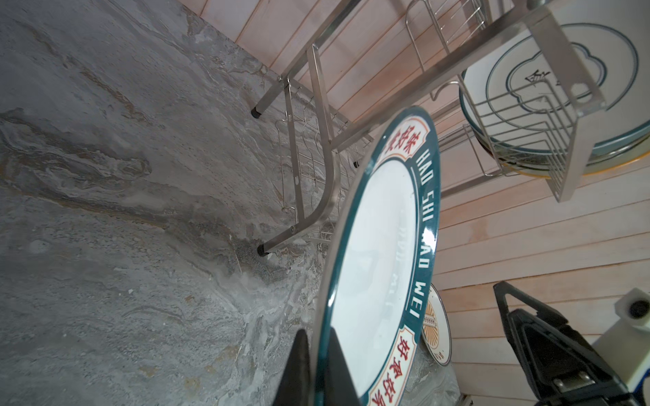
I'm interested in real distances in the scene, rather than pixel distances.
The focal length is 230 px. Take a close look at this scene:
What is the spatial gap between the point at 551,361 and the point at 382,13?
1.752 feet

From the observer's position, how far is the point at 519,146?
278mm

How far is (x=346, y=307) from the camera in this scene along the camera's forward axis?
127mm

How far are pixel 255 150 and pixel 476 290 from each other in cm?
73.8

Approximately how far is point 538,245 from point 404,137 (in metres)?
0.75

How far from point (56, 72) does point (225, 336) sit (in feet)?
0.98

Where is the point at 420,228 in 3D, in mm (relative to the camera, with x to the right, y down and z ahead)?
(80, 21, 195)

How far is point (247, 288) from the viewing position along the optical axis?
28.5 cm

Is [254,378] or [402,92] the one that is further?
[254,378]

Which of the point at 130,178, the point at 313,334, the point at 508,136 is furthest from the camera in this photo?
the point at 508,136

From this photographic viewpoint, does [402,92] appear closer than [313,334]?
No

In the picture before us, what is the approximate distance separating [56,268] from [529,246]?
3.001 ft

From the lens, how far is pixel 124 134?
0.24 m

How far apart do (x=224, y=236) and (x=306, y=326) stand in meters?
0.17

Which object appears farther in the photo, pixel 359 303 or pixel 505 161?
pixel 505 161

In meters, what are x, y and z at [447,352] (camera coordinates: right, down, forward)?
(0.319, 0.366, 0.607)

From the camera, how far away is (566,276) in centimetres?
59.9

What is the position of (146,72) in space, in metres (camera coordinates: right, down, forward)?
(-0.222, -0.152, 0.283)

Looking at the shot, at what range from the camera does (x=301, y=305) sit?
13.25 inches

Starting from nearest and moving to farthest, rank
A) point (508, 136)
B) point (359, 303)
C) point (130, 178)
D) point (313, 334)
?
point (313, 334) < point (359, 303) < point (130, 178) < point (508, 136)

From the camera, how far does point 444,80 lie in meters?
0.19

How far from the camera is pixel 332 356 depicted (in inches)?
2.86

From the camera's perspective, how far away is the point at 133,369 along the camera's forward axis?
187mm
